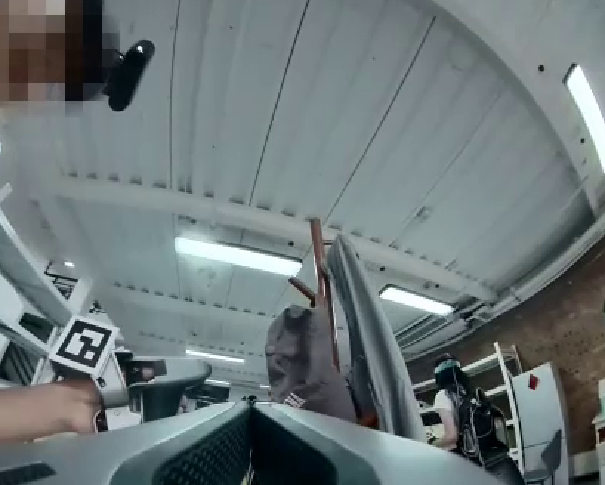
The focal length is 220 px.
Identify the one closer to the camera: the spot at (232, 164) or the spot at (394, 243).
the spot at (232, 164)
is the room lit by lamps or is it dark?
it's lit by long, bright light fixtures on the ceiling.
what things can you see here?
gripper jaws, a black and white marker, a forearm, hanging fabric, ceiling lights, a person with a backpack, shelves
What's the distance to the spot @ (299, 357) from the camera position, in cm?
35 cm
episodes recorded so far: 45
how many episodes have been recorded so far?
45 episodes
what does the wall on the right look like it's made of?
it looks like brown brick.
